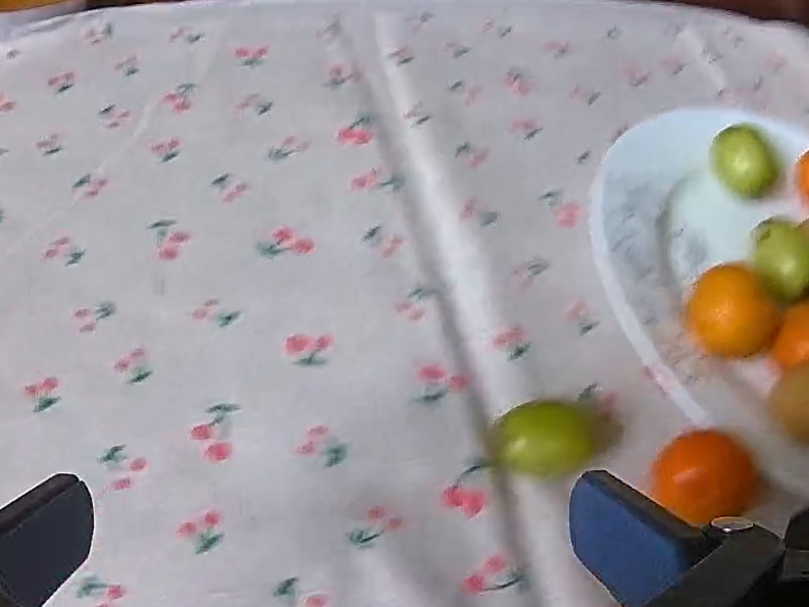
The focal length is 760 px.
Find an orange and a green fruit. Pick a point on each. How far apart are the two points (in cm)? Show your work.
Orange: pixel (704, 474), depth ≈ 20.2 cm
Green fruit: pixel (547, 438), depth ≈ 21.2 cm
Gap across the image ≈ 4.9 cm
Depth gap = 21.2 - 20.2 = 1.0 cm
Distance = √(gap across the image² + depth gap²) = √(4.9² + 1.0²) = 5.0 cm
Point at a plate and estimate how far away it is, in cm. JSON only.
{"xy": [628, 204], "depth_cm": 28.4}
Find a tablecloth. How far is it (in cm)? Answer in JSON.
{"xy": [129, 255], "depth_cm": 26.4}
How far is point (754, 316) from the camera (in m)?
0.235
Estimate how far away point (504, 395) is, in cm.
24.1
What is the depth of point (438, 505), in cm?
21.8
